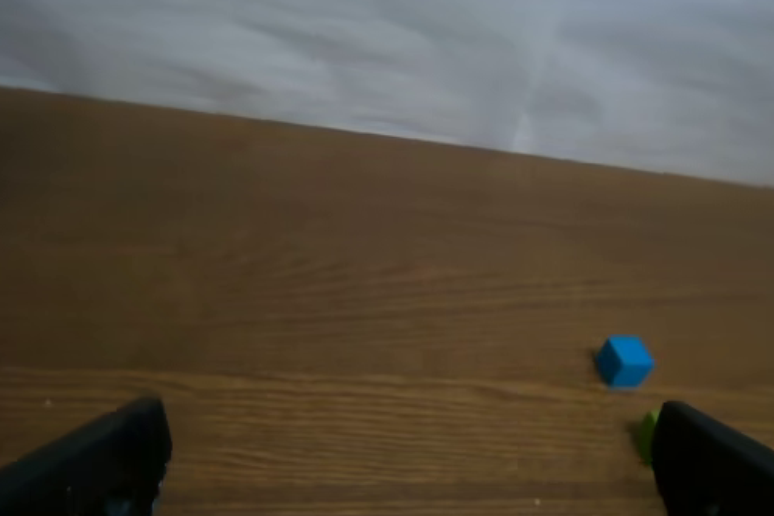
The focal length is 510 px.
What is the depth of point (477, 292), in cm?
42.8
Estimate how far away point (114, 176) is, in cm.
45.8
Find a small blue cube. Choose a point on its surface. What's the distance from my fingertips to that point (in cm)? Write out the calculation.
Where the fingertips would meet: pixel (406, 431), depth: about 9.7 cm
Small blue cube: pixel (624, 359), depth: about 36.1 cm
Forward = object depth - fingertip depth = 36.1 - 9.7 = 26.4 cm
Right of the fingertips: about 15.7 cm
Down from the fingertips: about 4.7 cm
Total distance = sqrt(forward^2 + right^2 + down^2) = sqrt(26.4^2 + 15.7^2 + 4.7^2) = 31.1 cm
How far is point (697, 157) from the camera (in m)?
0.71
